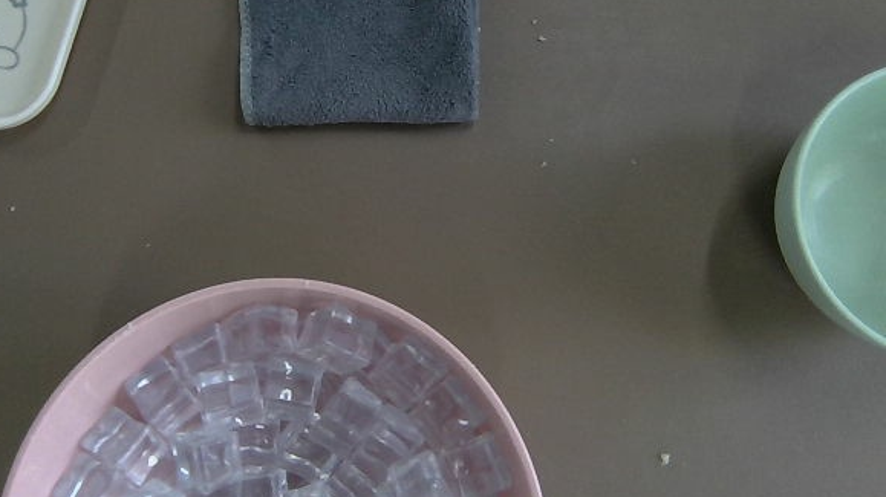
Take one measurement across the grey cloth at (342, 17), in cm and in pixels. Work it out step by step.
True size ≈ 12.5 cm
Edge pixels: (241, 26), (478, 7)
Size in pixels = sqrt((478 - 241)^2 + (26 - 7)^2) = 238 px
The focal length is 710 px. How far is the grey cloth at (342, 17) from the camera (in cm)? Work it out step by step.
Distance = focal length * true size / size in pixels = 710 * 12.5 / 238 = 37.3 cm
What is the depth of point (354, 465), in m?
0.29
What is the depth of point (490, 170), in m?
0.37
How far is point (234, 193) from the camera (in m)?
0.37
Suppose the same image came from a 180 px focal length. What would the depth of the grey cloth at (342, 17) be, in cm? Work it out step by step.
Distance = focal length * true size / size in pixels = 180 * 12.5 / 238 = 9.5 cm
